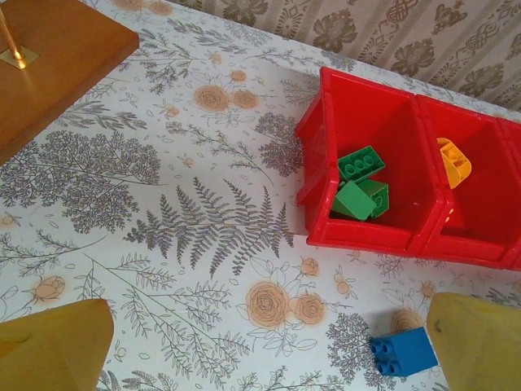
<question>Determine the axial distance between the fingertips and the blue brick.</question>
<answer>approx. 11.5 cm</answer>
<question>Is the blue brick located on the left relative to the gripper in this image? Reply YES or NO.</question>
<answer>NO</answer>
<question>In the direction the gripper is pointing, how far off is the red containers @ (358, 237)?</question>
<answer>approx. 18.4 cm</answer>
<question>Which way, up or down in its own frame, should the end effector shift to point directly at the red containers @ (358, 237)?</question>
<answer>down</answer>
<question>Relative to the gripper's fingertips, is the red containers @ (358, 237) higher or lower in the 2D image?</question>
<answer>higher</answer>
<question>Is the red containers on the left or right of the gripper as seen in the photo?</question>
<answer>right</answer>
